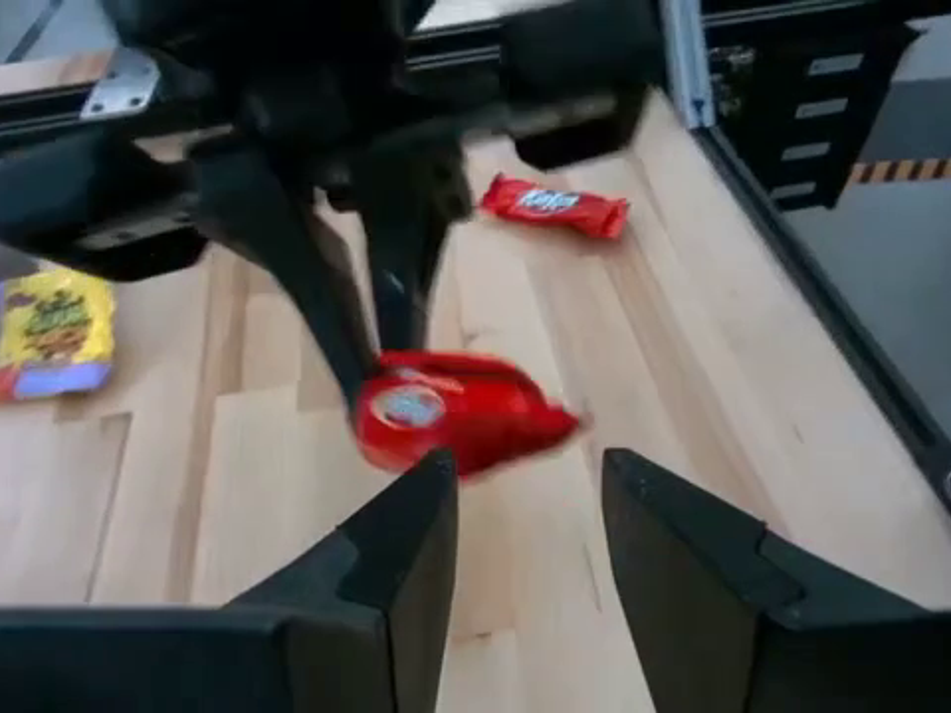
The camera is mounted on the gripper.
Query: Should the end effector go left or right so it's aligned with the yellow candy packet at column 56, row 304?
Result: Left.
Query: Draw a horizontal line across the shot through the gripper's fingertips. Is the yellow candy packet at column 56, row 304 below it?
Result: No.
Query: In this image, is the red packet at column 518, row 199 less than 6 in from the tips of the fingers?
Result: No.
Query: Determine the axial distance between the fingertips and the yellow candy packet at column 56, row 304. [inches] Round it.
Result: About 10 in.
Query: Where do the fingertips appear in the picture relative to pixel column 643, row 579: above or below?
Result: Above.
